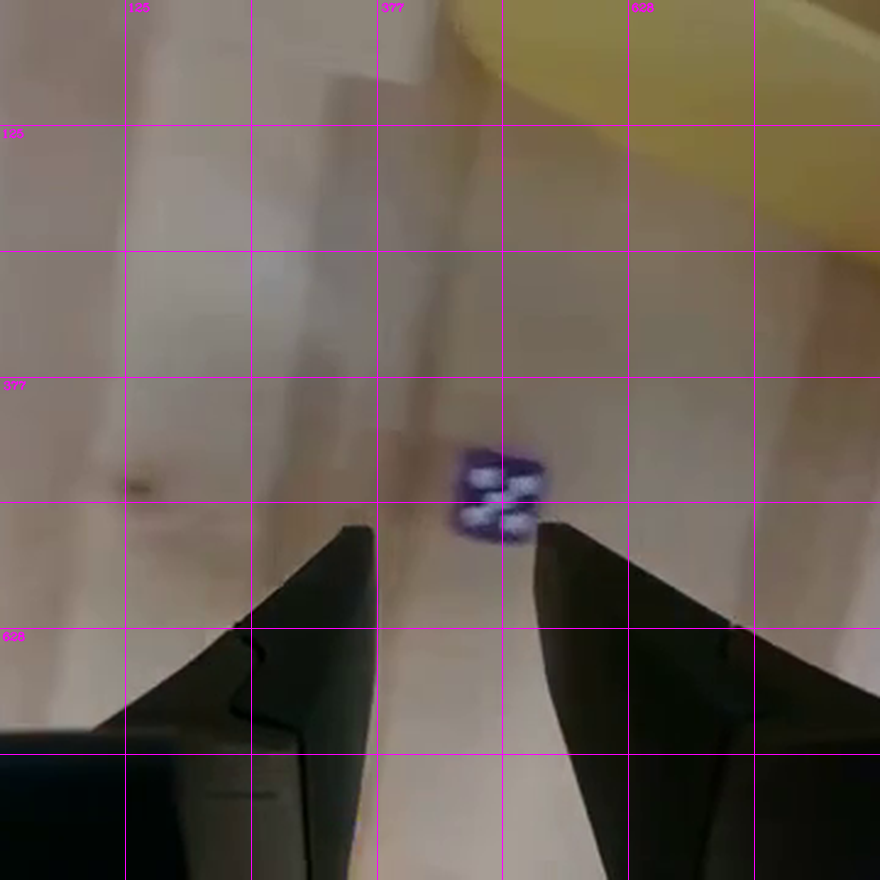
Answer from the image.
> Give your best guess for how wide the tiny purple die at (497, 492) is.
1.4 cm
